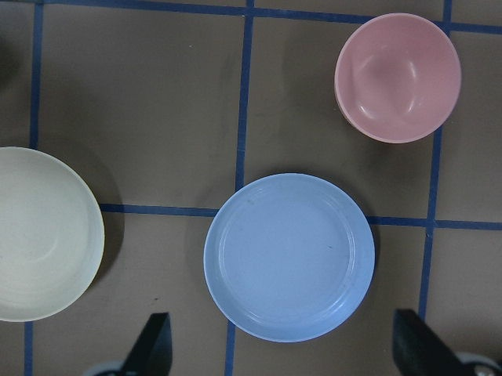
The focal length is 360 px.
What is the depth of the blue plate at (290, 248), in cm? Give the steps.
True size ~ 20.0 cm
Edges: (204, 258), (373, 258)
Size in the image = 373 - 204 = 169 px
Depth = focal length * true size / size in the image = 360 * 20.0 / 169 = 42.6 cm
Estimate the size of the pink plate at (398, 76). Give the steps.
True size ~ 13.5 cm
Edges: (369, 135), (426, 21)
Size in the image = sqrt((426 - 369)**2 + (135 - 21)**2) = 127 px
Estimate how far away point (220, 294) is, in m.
0.435
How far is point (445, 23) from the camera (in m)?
0.437
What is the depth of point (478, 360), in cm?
46.8
